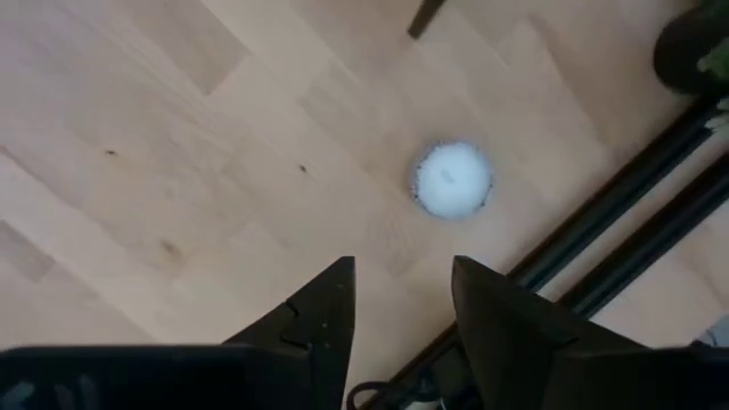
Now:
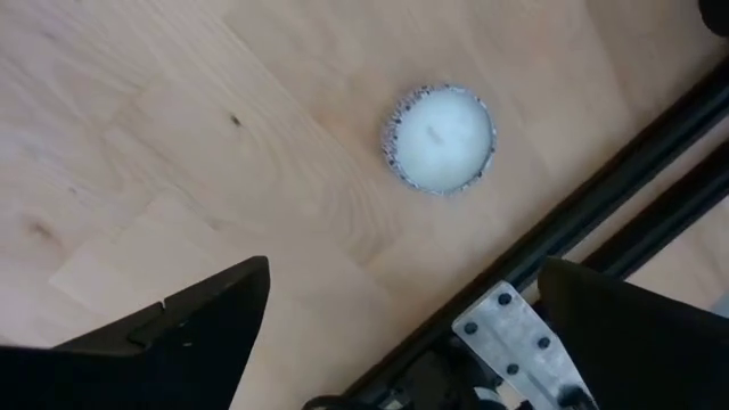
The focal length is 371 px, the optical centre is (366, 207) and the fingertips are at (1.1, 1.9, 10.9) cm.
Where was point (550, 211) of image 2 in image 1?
[551, 232]
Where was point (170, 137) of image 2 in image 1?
[258, 181]
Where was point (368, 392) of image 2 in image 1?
[408, 380]
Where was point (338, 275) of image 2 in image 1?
[380, 284]
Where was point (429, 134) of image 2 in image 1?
[443, 176]
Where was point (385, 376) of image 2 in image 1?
[418, 368]
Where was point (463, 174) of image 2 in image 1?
[470, 204]
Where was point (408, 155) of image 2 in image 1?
[428, 191]
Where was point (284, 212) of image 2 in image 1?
[337, 234]
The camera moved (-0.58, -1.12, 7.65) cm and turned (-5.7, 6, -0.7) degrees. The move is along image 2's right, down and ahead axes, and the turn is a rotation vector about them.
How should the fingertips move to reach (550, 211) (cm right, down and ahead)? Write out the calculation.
In image 1: (551, 232)
Lens distortion: small
Corrected for the turn = (551, 232) rotated by (5.7, -6, 0.7) degrees = (504, 197)
Disparity in x = 504 - 550 = -46 px
Pixels from centre = 504 - 366 = 138 px
Depth = (focal length · move right - pixels from centre · move ahead) / disparity = (371 · (-0.58) - 138 · 7.65) / (-46) = (-215.18 - 1055.7) / (-46) = -1270.88 / (-46) = 27.6 cm
Right of the camera = (x - centre x) · depth / focal length = (550 - 366) · 27.6 / 371 = 13.7 cm
Down from the camera = (y - centre y) · depth / focal length = (211 - 207) · 27.6 / 371 = 0.3 cm
From the fingertips = (right, down, depth) - fingertips = (13.7, 0.3, 27.6) - (1.1, 1.9, 10.9) = (12.6, -1.6, 16.7) cm
Would the fingertips close on that exact spot? no
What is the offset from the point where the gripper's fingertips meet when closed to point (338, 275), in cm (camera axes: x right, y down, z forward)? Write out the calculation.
In image 1: (380, 284)
Lens distortion: small
Corrected for the turn = (380, 284) rotated by (5.7, -6, 0.7) degrees = (340, 246)
Disparity in y = 246 - 275 = -29 px
Pixels from centre = 246 - 207 = 39 px
Depth = (focal length · move down - pixels from centre · move ahead) / disparity = (371 · (-1.12) - 39 · 7.65) / (-29) = (-415.52 - 298.35) / (-29) = -713.87 / (-29) = 24.6 cm
Right of the camera = (x - centre x) · depth / focal length = (338 - 366) · 24.6 / 371 = -1.9 cm
Down from the camera = (y - centre y) · depth / focal length = (275 - 207) · 24.6 / 371 = 4.5 cm
From the fingertips = (right, down, depth) - fingertips = (-1.9, 4.5, 24.6) - (1.1, 1.9, 10.9) = (-3.0, 2.6, 13.7) cm
Would the fingertips close on that exact spot? no
